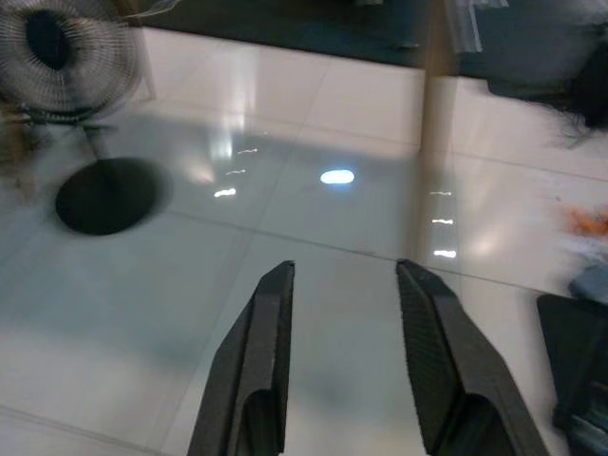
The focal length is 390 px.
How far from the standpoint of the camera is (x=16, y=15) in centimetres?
78.8

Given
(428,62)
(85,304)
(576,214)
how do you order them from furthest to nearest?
(576,214), (85,304), (428,62)

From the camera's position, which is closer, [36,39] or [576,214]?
[36,39]

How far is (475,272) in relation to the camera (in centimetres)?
102.0

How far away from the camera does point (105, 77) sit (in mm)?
851

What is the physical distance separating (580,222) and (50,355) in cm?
145.6

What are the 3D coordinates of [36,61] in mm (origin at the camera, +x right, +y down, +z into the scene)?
(-567, -340, 816)

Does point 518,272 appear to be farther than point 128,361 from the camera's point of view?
Yes

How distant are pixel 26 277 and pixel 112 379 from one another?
359mm

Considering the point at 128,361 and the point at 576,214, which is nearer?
the point at 128,361

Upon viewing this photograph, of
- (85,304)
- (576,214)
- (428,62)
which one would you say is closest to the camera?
(428,62)

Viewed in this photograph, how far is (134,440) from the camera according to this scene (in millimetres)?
725

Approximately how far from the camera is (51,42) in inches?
32.10

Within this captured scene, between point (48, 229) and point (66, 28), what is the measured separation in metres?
0.515

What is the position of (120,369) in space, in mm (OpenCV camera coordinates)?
(-384, 306, 802)

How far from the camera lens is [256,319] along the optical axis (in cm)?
8.1

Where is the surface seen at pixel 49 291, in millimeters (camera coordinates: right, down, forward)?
(-598, 162, 903)

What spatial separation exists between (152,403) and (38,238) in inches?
22.01

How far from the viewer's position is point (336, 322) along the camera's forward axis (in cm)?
88.6

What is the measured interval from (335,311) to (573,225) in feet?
2.663

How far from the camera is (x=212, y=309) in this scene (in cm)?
89.0

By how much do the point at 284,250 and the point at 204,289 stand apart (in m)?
0.228

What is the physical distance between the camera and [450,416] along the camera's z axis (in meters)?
0.071
